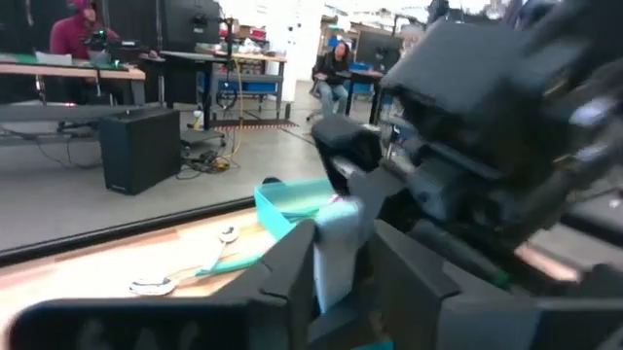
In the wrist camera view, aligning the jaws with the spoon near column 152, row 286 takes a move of 230 mm to the left and 227 mm down.
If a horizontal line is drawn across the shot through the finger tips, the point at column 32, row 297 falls below it.
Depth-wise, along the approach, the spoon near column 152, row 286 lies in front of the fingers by 250 mm.
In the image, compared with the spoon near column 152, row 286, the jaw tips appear higher.
